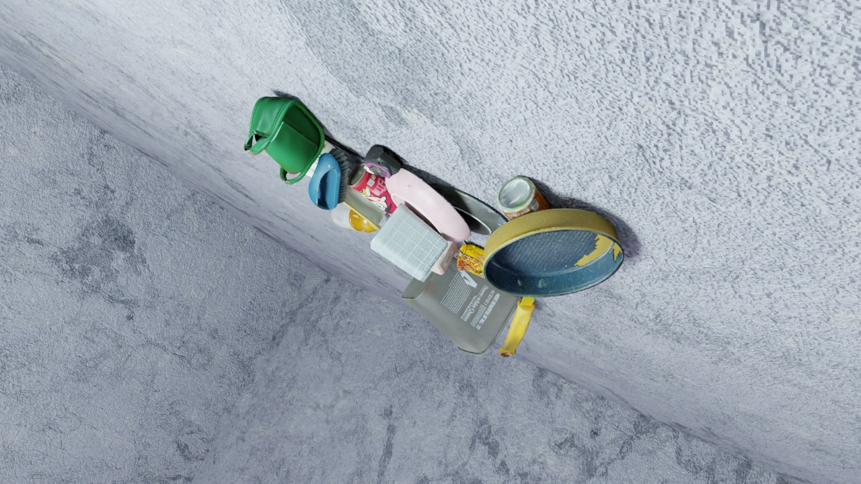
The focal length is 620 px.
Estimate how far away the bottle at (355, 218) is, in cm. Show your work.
Opposite edges: (334, 208), (371, 232)
True span ~ 10.7 cm
Span in the image = sqrt((371 - 334)**2 + (232 - 208)**2) = 44 px
Distance from the camera = focal length * true span / span in the image = 620 * 10.7 / 44 = 150.8 cm
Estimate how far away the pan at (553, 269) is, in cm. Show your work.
Opposite edges: (500, 350), (623, 252)
True span ~ 24.0 cm
Span in the image = sqrt((623 - 500)**2 + (350 - 252)**2) = 157 px
Distance from the camera = focal length * true span / span in the image = 620 * 24.0 / 157 = 94.8 cm
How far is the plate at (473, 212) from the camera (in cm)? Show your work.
Opposite edges: (430, 183), (499, 226)
True span ~ 14.6 cm
Span in the image = sqrt((499 - 430)**2 + (226 - 183)**2) = 81 px
Distance from the camera = focal length * true span / span in the image = 620 * 14.6 / 81 = 111.8 cm
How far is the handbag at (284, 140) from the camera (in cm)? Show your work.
Opposite edges: (254, 105), (318, 157)
True span ~ 13.8 cm
Span in the image = sqrt((318 - 254)**2 + (157 - 105)**2) = 82 px
Distance from the camera = focal length * true span / span in the image = 620 * 13.8 / 82 = 104.3 cm
